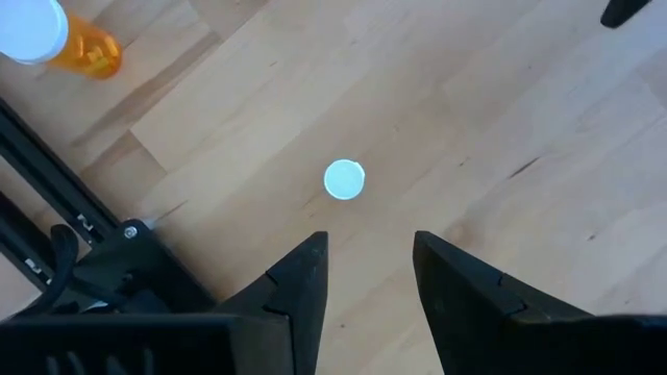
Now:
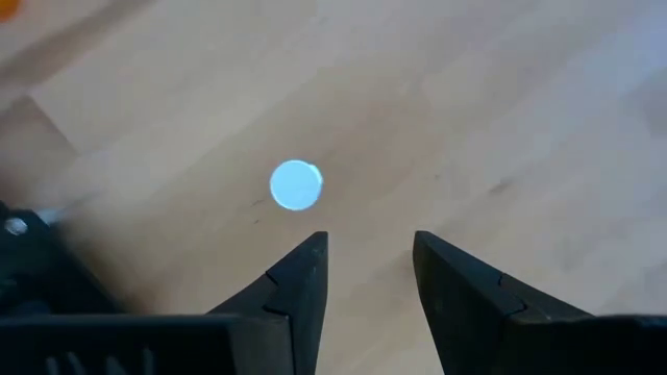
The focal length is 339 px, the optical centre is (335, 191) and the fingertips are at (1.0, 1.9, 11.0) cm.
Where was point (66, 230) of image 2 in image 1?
[163, 234]
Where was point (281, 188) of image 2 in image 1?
[332, 183]
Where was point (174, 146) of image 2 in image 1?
[241, 157]
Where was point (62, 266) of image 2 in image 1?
[165, 262]
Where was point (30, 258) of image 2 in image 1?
[141, 257]
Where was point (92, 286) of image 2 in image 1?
[188, 278]
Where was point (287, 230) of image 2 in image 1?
[337, 221]
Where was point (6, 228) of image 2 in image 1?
[123, 233]
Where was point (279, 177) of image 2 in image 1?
[331, 174]
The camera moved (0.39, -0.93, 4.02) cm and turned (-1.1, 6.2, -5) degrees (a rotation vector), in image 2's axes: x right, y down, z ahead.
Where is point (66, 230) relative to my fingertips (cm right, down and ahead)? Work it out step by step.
Same point in image 1: (163, 234)
Lens distortion: small
Without the rotation = (163, 234) rotated by (1.1, -6.2, 5) degrees = (111, 212)
Parallax in x = 111 - 66 = 45 px
Pixels from centre = 111 - 335 = -224 px
Depth = (focal length * move right - pixels from centre * move ahead) / parallax = (339 * 0.39 - (-224) * 4.02) / 45 = (132.21 - (-900.48)) / 45 = 1032.69 / 45 = 22.9 cm
Right of the camera: about -18.5 cm
Down from the camera: about 2.7 cm
From the fingertips = (right, down, depth) - fingertips = (-18.5, 2.7, 22.9) - (1.0, 1.9, 11.0) = (-19.5, 0.8, 11.9) cm
Between the fingers? no
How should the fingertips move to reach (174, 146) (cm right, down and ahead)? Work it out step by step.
Same point in image 1: (241, 157)
Lens distortion: small
Without the rotation = (241, 157) rotated by (1.1, -6.2, 5) degrees = (204, 139)
Parallax in x = 204 - 174 = 30 px
Pixels from centre = 204 - 335 = -131 px
Depth = (focal length * move right - pixels from centre * move ahead) / parallax = (339 * 0.39 - (-131) * 4.02) / 30 = (132.21 - (-526.62)) / 30 = 658.83 / 30 = 22.0 cm
Right of the camera: about -10.6 cm
Down from the camera: about -2.9 cm
From the fingertips = (right, down, depth) - fingertips = (-10.6, -2.9, 22.0) - (1.0, 1.9, 11.0) = (-11.6, -4.8, 11.0) cm
Between the fingers? no
